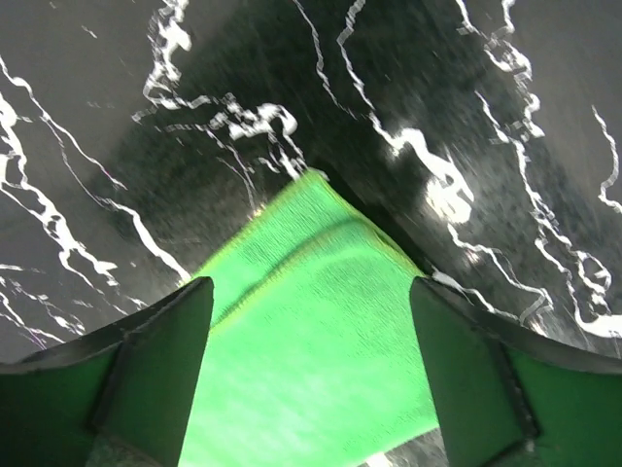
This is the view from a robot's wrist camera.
Depth estimate for the surface at [275, 315], please. [centimetres]
21.6 cm

Along the viewing direction, how far away is the surface at [226, 187], in centimetres?
19.0 cm

Depth ordering question: the surface at [152, 414] in front of the surface at [55, 395] relative to the camera? Yes or no?
no

depth check: the surface at [448, 272] beyond the surface at [135, 359]? Yes or no?
yes

How much distance separates the camera from the surface at [505, 209], in centimetres?
18.0 cm

For the log: distance between the surface at [55, 395] and the surface at [226, 187], in centimetres?
13.9 cm

Estimate the real-world distance between the surface at [505, 209] and the surface at [135, 359]. [centimetres]
16.7 cm

